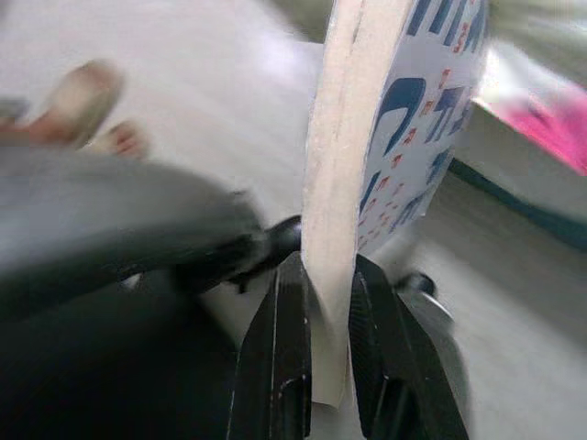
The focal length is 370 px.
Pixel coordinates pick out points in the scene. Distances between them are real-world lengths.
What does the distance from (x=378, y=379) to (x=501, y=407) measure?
619 millimetres

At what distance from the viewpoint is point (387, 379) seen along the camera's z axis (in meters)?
0.067

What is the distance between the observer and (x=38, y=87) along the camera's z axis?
86.9cm

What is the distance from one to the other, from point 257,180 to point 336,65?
0.599 m

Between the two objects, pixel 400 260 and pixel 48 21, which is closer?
pixel 400 260

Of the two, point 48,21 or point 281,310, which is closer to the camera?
point 281,310

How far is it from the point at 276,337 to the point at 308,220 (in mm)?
29

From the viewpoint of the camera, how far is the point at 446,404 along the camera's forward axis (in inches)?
2.49

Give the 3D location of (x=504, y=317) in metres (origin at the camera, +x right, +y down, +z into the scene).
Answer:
(0.315, 0.154, 0.553)

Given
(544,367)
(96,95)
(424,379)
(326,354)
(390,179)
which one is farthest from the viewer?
(96,95)

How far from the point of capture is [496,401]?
0.552 m

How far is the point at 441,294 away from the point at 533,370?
163 mm

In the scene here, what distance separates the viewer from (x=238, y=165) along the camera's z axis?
693 millimetres

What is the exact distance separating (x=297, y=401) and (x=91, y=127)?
874 millimetres

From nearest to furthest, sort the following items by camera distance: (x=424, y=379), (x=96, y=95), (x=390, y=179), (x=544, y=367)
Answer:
(x=424, y=379)
(x=390, y=179)
(x=544, y=367)
(x=96, y=95)

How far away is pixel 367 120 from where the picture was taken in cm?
8.4

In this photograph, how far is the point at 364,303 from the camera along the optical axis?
0.082 metres

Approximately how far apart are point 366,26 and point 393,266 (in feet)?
1.754

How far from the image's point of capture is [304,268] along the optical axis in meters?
0.091

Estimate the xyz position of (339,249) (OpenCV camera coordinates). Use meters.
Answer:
(0.011, 0.008, 0.088)

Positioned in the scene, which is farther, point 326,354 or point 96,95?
point 96,95

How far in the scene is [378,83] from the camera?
0.083 metres

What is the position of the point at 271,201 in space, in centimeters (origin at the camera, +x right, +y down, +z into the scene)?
(-4.0, -2.4, 66.9)
